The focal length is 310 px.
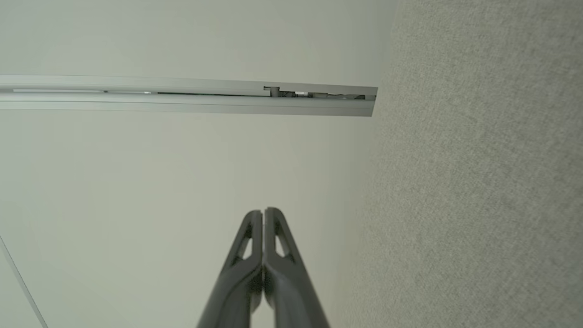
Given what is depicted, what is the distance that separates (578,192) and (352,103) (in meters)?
0.544

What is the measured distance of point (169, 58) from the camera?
1.979ft

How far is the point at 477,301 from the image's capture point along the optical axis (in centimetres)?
19.0

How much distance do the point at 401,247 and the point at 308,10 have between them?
48.8 centimetres

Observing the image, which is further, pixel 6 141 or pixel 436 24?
pixel 6 141

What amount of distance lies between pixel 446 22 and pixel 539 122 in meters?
0.125

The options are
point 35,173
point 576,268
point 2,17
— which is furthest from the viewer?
point 35,173

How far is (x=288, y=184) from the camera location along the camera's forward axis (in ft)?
2.412

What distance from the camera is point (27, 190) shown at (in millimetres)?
671

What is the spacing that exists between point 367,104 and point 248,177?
1.010 feet

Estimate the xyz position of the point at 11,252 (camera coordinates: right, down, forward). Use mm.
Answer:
(-769, 245, 752)

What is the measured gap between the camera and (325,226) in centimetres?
80.5

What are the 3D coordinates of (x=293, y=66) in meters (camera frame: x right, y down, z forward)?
(0.002, -0.204, 0.640)

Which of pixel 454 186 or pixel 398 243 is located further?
pixel 398 243

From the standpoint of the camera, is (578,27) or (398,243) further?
(398,243)

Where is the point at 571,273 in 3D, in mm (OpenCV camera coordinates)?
(117, 46, 136)

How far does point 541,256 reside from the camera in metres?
0.151

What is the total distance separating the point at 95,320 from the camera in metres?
0.908

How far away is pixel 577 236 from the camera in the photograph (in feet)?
0.441

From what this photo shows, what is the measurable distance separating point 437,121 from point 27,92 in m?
0.730

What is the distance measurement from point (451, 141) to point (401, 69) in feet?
0.409

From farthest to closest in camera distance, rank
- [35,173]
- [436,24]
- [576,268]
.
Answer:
[35,173], [436,24], [576,268]

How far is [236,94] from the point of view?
2.013 feet
